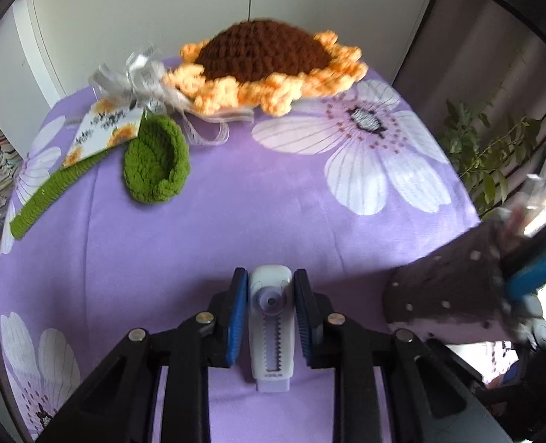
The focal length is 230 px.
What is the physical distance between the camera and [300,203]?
0.173 m

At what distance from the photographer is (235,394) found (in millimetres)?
111

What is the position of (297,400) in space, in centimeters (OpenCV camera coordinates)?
(1.6, 11.7, 11.2)

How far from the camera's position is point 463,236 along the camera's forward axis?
3.64 inches

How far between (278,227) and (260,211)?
0.017 meters

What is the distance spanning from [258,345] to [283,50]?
217mm

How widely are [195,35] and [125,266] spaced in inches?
21.09

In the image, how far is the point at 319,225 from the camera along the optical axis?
0.167 metres

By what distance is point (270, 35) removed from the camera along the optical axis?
150 mm

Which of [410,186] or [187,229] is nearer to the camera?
[187,229]

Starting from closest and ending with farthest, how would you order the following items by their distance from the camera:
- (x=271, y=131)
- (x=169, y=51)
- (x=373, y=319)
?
(x=373, y=319) → (x=271, y=131) → (x=169, y=51)

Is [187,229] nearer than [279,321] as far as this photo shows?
No

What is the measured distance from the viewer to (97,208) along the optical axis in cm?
15.2

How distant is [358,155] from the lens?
20.4cm

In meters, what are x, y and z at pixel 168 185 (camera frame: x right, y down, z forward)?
(-0.069, -0.024, 0.138)

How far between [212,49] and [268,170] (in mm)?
131

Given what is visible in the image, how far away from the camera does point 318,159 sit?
19.5 centimetres

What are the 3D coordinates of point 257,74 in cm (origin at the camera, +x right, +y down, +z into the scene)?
(-1.3, -12.1, 15.7)

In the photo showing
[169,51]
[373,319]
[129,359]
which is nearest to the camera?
[129,359]

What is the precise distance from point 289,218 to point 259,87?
0.102 m

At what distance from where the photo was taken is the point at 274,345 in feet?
0.355

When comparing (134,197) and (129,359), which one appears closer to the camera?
(129,359)

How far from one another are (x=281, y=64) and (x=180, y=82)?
0.088 m
